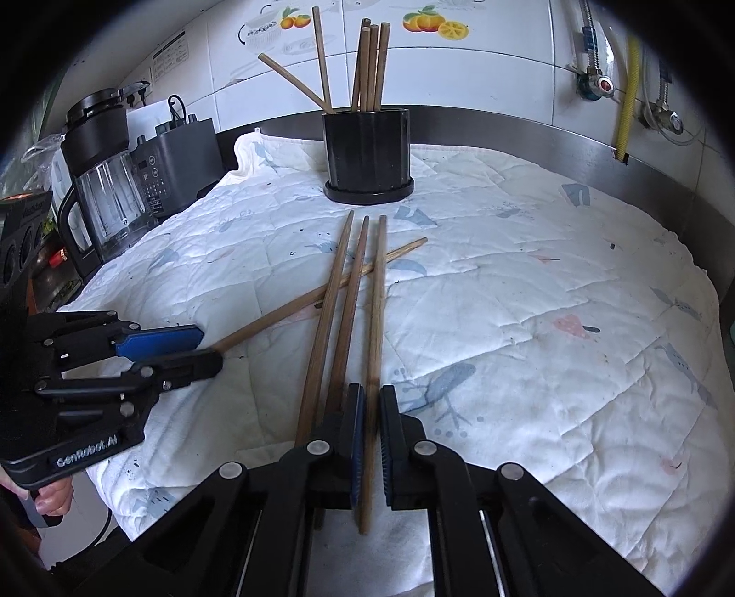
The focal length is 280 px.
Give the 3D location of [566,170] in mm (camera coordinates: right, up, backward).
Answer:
(295, 219, -303)

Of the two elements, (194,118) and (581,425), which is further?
(194,118)

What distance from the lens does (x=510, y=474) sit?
63 millimetres

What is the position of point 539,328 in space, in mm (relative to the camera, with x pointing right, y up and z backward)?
(105, -7, -151)

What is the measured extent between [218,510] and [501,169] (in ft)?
1.459

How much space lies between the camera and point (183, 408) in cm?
12.4

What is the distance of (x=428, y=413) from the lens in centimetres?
12.0

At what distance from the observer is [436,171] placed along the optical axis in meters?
0.379

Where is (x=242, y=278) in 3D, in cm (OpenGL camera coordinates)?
(-10.2, 3.1, -20.9)

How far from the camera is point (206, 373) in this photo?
136mm

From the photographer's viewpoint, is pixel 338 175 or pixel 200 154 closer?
pixel 338 175

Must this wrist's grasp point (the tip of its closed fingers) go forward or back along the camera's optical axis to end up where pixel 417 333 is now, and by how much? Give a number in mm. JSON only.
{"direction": "forward", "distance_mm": 28}

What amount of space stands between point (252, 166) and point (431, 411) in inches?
21.39

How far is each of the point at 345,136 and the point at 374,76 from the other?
0.271ft

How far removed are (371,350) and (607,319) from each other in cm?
17.2

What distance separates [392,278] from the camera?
19.6 cm

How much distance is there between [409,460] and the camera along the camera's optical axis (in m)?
0.076

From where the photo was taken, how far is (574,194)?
289mm

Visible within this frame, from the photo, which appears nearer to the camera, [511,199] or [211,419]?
[211,419]

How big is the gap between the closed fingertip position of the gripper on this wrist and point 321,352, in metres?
0.037

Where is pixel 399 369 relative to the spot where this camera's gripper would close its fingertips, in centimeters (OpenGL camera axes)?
(1.4, 1.0, -1.1)

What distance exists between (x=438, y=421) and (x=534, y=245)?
0.660 ft

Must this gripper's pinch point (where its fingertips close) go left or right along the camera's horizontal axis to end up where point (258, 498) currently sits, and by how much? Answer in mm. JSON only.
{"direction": "left", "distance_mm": 32}

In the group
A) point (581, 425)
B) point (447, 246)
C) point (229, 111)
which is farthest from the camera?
point (229, 111)

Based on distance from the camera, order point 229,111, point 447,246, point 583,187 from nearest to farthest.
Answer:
point 447,246 < point 583,187 < point 229,111

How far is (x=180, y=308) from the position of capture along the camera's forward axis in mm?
188

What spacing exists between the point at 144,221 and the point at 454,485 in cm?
56.0
